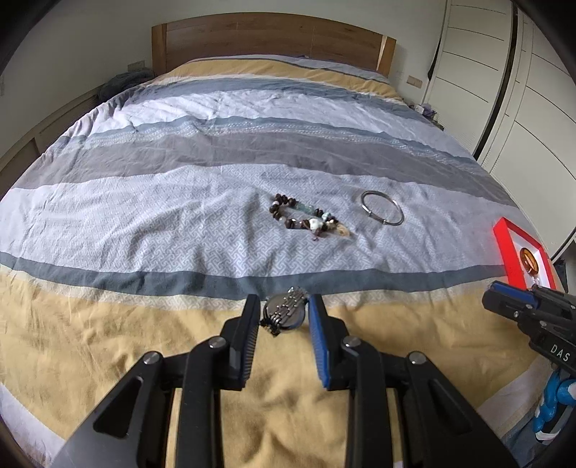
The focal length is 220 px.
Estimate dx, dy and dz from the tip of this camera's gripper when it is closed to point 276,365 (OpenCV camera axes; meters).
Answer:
(-0.006, 0.057, 0.017)

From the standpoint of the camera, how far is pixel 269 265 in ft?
0.678

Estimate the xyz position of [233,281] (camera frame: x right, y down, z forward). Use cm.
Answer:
(-4.6, 3.5, 19.2)

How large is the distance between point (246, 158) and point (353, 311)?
10.43 inches

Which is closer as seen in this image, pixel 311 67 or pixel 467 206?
pixel 467 206

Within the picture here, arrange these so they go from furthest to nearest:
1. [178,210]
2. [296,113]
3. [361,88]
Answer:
[361,88] → [296,113] → [178,210]

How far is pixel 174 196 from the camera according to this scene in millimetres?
254

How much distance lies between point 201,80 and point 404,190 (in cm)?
106.3

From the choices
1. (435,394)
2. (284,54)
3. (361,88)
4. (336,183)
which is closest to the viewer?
(435,394)

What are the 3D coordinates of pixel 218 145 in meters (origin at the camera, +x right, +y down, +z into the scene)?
(-0.118, -0.172, 0.353)

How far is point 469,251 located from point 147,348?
0.420m

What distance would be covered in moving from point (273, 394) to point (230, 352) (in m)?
0.095

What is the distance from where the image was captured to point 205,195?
259 millimetres

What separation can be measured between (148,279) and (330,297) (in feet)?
0.564

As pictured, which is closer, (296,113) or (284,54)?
(296,113)

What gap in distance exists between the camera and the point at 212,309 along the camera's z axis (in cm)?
17.2

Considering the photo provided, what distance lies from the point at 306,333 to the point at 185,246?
141 mm

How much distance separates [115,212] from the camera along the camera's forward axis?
227 mm

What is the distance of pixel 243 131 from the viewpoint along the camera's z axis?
0.404m

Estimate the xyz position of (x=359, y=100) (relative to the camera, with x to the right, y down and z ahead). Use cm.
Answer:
(32.7, -62.9, 79.3)

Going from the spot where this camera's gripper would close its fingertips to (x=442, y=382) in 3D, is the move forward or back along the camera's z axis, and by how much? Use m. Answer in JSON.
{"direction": "back", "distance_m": 0.085}

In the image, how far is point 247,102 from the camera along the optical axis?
1.858ft

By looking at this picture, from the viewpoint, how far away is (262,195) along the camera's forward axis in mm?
265

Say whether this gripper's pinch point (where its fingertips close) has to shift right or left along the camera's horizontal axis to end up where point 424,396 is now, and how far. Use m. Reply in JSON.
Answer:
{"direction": "right", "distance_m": 0.040}

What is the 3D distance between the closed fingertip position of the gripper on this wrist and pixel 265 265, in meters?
0.079

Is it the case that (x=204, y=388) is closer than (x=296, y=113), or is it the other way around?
(x=204, y=388)

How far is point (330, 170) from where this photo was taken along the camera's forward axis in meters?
0.328
